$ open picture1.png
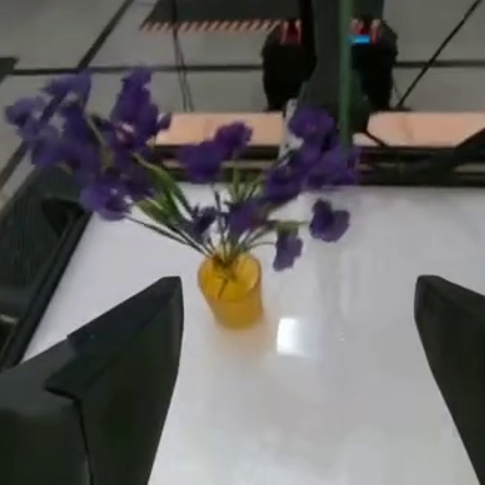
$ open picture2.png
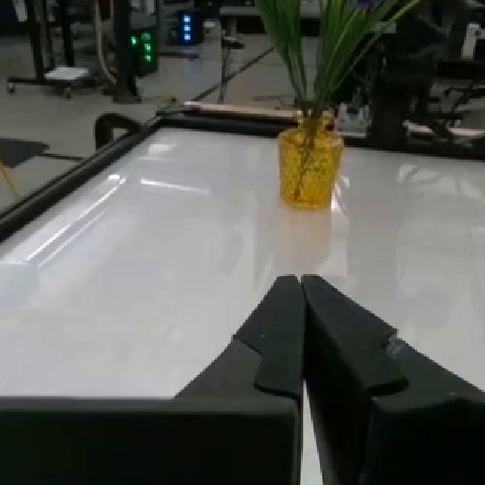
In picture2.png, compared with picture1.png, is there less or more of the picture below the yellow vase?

more

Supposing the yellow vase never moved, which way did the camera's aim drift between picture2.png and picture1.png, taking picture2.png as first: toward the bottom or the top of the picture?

the top

